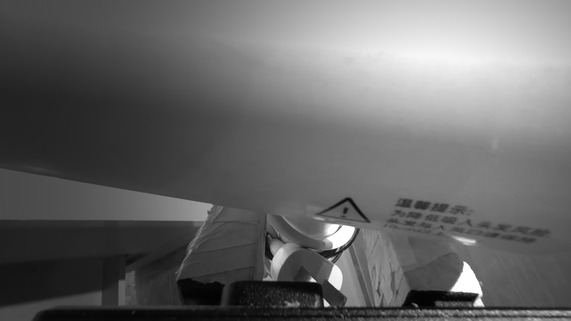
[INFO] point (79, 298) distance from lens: 0.670 metres
